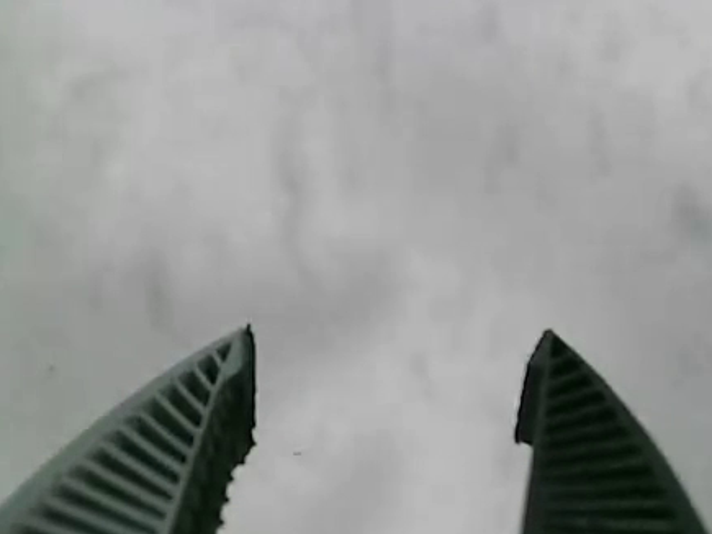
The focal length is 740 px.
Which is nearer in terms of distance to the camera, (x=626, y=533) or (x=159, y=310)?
(x=626, y=533)

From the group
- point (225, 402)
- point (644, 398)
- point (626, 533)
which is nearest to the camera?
point (626, 533)

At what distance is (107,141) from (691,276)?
13.7 centimetres

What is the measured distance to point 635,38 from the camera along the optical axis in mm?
170

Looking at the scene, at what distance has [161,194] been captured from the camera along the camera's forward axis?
17.4cm

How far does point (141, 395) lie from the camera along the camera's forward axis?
0.107m

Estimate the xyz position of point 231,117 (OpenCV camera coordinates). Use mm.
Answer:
(-30, -36, 174)

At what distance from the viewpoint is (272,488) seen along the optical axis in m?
0.169

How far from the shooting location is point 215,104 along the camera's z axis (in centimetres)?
17.5

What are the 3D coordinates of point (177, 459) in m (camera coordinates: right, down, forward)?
(-0.024, 0.025, 0.098)

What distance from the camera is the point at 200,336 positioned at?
0.172 meters

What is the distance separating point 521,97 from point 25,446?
14.1 centimetres

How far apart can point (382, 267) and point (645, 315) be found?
0.189ft

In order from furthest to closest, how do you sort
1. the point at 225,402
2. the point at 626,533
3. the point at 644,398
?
the point at 644,398, the point at 225,402, the point at 626,533

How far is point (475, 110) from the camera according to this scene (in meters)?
0.171

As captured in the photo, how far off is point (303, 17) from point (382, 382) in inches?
3.47

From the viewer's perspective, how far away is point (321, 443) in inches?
6.65

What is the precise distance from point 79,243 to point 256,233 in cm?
4.3

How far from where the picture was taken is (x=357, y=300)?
0.171m

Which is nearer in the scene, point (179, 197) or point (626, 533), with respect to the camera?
point (626, 533)

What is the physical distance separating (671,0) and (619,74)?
0.067 feet

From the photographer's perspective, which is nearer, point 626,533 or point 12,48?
point 626,533

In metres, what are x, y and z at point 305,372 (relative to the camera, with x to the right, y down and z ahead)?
(-0.012, 0.024, 0.170)
